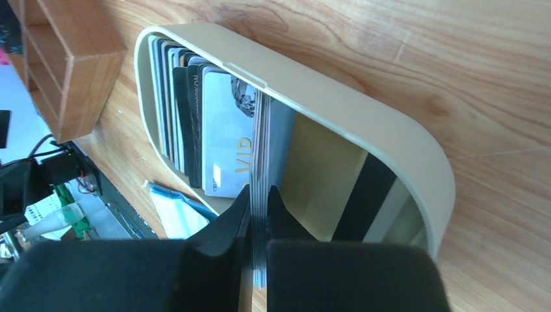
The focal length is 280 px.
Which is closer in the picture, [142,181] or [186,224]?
[186,224]

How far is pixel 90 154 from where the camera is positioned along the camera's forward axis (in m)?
0.55

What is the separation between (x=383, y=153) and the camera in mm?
87

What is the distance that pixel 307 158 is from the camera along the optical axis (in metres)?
0.15

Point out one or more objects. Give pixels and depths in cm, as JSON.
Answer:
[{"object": "tray", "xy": [364, 110], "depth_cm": 10.7}]

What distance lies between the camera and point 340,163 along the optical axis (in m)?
0.13

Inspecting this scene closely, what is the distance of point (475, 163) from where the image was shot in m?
0.11

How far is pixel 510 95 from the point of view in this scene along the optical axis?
95mm

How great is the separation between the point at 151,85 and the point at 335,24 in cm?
11.7

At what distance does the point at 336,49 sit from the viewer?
5.12 inches

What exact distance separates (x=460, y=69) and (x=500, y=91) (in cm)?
1.5

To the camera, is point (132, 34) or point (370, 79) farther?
point (132, 34)

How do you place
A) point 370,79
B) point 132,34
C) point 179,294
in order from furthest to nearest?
point 132,34
point 370,79
point 179,294

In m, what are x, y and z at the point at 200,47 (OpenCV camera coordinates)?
(-0.033, -0.049, 0.128)

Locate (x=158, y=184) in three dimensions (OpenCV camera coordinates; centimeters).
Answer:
(-14.7, 3.8, 35.8)

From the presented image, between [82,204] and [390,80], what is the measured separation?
1.07 meters

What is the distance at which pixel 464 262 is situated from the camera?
0.13 m

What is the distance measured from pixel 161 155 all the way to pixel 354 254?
0.632 ft
